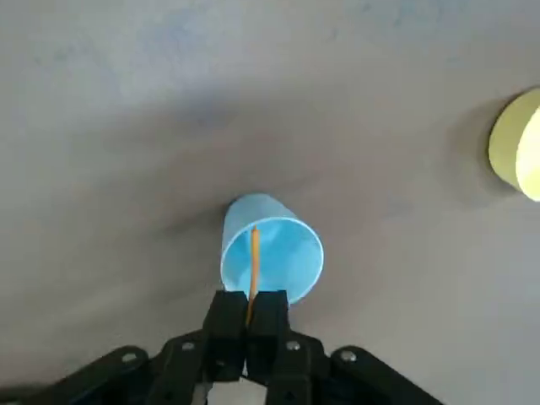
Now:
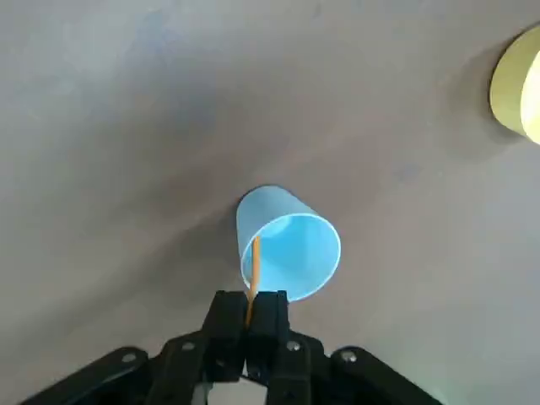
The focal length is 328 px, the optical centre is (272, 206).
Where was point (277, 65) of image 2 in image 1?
[288, 80]
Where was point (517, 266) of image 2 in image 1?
[500, 326]
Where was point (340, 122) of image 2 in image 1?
[340, 146]
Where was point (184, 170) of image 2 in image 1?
[181, 162]
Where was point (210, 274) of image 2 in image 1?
[188, 273]
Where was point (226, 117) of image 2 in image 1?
[231, 120]
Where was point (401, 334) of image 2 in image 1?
hidden
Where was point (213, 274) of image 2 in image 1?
[191, 273]
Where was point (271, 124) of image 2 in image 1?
[273, 134]
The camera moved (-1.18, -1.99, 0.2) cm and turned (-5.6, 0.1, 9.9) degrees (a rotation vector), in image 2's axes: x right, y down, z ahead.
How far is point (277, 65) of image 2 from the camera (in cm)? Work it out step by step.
Match in image 1: (288, 80)
Lens distortion: small
With the camera's turn undone = (288, 80) rotated by (5.6, -0.1, -9.9) degrees = (262, 41)
Shift in y = 41 - 65 = -24 px
Pixels from centre = 41 - 206 = -165 px
Depth = (focal length · move down - pixels from centre · move ahead) / shift = (328 · (-1.99) - (-165) · 0.2) / (-24) = (-652.72 - (-33)) / (-24) = -619.72 / (-24) = 25.8 cm
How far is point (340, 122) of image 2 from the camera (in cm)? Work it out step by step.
Match in image 1: (340, 146)
Lens distortion: small
With the camera's turn undone = (340, 146) rotated by (5.6, -0.1, -9.9) degrees = (327, 101)
Shift in y = 101 - 122 = -21 px
Pixels from centre = 101 - 206 = -105 px
Depth = (focal length · move down - pixels from centre · move ahead) / shift = (328 · (-1.99) - (-105) · 0.2) / (-21) = (-652.72 - (-21)) / (-21) = -631.72 / (-21) = 30.1 cm
